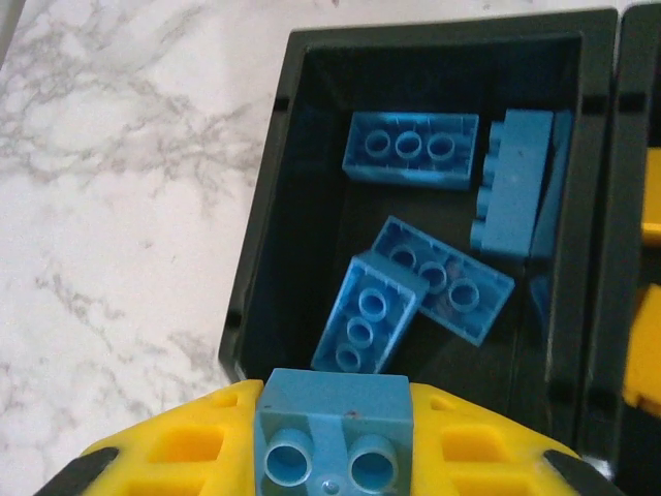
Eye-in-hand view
Measure how far the blue lego near (394, 147) and the small blue brick near (508, 196) are from each other. Tell me briefly. -> That's roughly 6.4 cm.
How wide is the blue lego near (394, 147) where the fingers would close on it? Tell me briefly. -> That'd be about 3.5 cm.
how long the small blue brick near (508, 196) is? Tell me briefly. -> Around 6.5 cm, longest side.
Which is the far one, the small blue brick near (508, 196) or the blue lego near (394, 147)? Tell me briefly. -> That's the blue lego.
length the blue lego near (394, 147) please
Tell me briefly. -> Roughly 6.3 cm at its longest.
